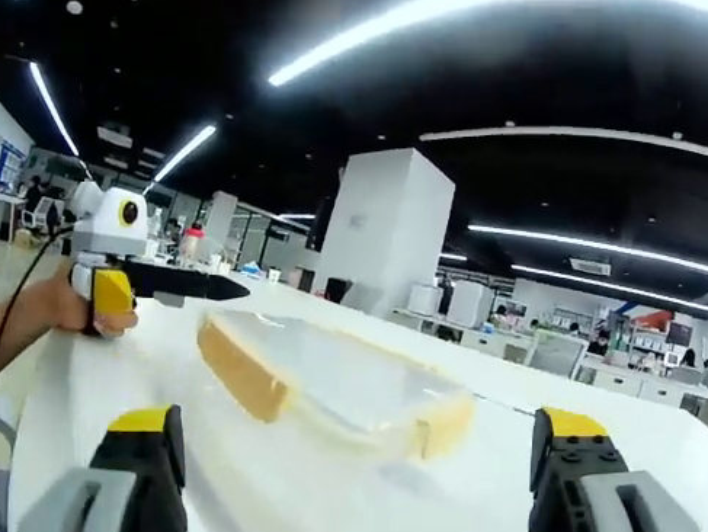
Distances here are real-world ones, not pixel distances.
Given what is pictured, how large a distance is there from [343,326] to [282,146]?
3919 millimetres

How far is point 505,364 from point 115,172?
7.259m

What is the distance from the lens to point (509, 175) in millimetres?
3245

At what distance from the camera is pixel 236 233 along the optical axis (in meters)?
5.523

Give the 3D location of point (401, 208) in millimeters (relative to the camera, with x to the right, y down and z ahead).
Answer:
(507, -611, 3195)

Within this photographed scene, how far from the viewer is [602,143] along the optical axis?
200.7 cm

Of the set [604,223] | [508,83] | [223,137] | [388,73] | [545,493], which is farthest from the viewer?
[223,137]

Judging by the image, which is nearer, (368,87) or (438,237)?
(368,87)

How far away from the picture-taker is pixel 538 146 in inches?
99.90

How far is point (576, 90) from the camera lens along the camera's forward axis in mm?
1640

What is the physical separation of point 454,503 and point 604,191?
3895 mm

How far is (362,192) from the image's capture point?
3.584 m

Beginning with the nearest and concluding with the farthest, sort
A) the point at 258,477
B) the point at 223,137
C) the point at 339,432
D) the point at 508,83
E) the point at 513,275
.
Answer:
the point at 339,432 < the point at 258,477 < the point at 508,83 < the point at 223,137 < the point at 513,275

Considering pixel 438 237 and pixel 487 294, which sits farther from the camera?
pixel 438 237

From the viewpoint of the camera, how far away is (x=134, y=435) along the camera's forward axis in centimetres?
7.0

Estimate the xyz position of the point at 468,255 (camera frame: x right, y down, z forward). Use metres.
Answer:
(1.971, -0.199, 5.031)

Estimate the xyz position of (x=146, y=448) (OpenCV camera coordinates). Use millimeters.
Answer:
(-64, 54, 65)

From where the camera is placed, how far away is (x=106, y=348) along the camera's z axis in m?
0.229

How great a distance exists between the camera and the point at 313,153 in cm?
414.9

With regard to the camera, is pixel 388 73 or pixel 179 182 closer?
pixel 388 73

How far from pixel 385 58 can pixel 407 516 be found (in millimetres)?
2790

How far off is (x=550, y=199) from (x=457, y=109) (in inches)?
74.53

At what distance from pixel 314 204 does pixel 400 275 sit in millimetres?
2392
